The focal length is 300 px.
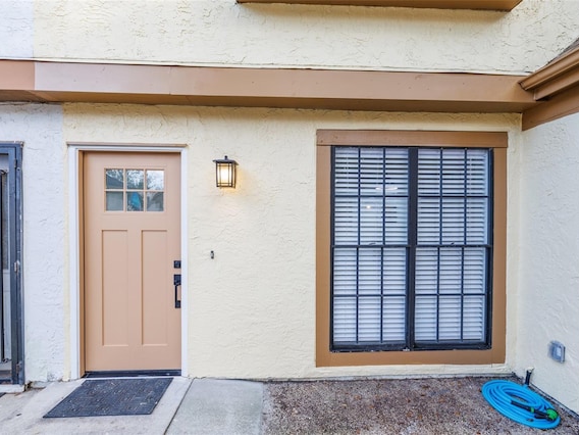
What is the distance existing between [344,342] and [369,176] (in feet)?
5.83

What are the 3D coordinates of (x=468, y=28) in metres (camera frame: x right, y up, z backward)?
(1.74, 1.83, -2.85)

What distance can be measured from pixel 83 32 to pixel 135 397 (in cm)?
336

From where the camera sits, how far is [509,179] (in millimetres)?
3091

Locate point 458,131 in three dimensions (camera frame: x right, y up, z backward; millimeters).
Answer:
(1755, 896, -3052)

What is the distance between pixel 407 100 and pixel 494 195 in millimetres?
1399

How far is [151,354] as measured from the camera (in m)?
3.06

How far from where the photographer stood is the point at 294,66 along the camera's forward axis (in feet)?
9.10

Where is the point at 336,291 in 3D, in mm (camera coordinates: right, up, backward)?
(507, -784, -3135)

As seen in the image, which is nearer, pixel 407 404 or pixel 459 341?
pixel 407 404

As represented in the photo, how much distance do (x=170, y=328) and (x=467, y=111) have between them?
379 cm

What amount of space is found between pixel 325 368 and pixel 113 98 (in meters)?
3.36

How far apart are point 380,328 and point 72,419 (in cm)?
287

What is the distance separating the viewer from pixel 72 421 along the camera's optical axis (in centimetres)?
240

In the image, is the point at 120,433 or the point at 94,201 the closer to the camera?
the point at 120,433

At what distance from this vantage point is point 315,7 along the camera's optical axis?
2800 mm

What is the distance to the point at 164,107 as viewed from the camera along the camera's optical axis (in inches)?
115

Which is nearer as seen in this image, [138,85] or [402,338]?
[138,85]

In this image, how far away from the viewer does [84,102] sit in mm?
2871

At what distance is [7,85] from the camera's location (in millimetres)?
2599

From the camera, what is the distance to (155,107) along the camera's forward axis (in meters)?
2.92
